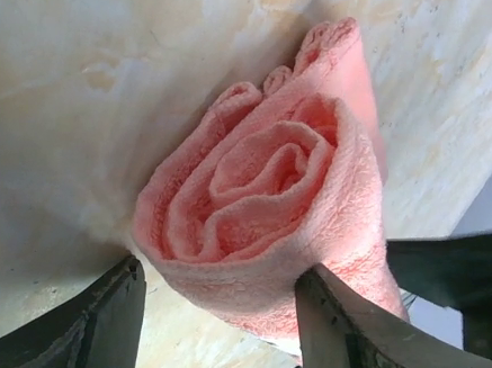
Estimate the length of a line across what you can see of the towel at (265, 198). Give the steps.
Physical size ≈ 7.0 cm
Edges: (133, 225), (383, 175)
Size in pixels = √((383 - 133)² + (225 - 175)²) = 255 px
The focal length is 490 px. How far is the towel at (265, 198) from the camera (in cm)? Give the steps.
Distance = focal length × physical size / size in pixels = 490 × 7.0 / 255 = 13.5 cm
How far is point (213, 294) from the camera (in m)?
0.13
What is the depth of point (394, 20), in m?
0.19
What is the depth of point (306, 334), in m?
0.12
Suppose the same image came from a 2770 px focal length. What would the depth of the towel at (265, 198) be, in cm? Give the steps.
Distance = focal length × physical size / size in pixels = 2770 × 7.0 / 255 = 76.0 cm
